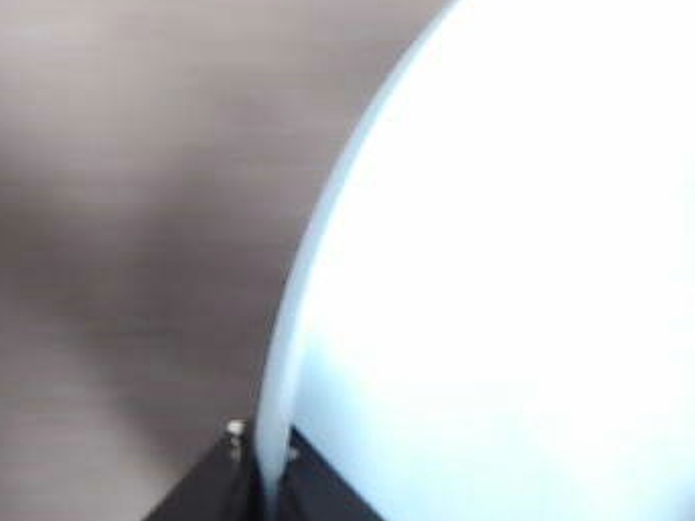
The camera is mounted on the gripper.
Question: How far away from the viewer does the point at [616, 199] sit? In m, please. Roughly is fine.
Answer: ~0.18 meters

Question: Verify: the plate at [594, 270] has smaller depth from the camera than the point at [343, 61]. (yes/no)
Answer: yes

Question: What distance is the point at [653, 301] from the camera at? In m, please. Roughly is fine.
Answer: ~0.19 meters

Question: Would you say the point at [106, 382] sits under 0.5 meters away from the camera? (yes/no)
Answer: yes

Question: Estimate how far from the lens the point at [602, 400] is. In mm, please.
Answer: ~186 millimeters

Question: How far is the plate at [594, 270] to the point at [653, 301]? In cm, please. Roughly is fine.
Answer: ~2 centimeters

